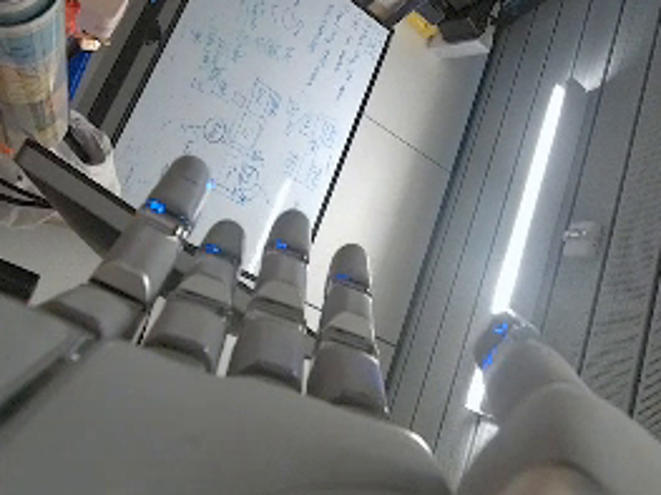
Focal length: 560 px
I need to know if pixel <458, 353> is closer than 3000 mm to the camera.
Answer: yes
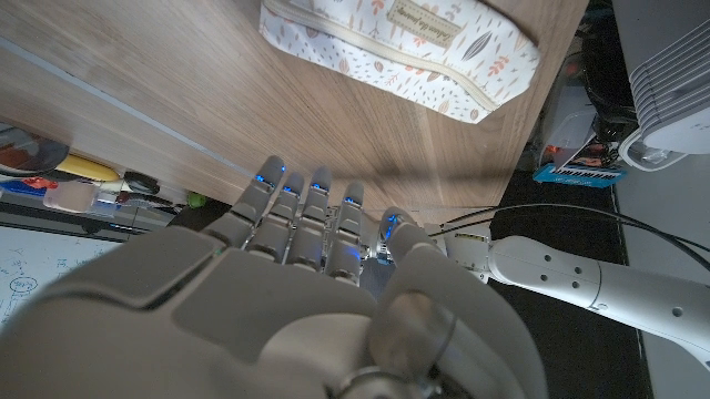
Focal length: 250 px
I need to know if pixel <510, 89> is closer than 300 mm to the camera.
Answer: yes
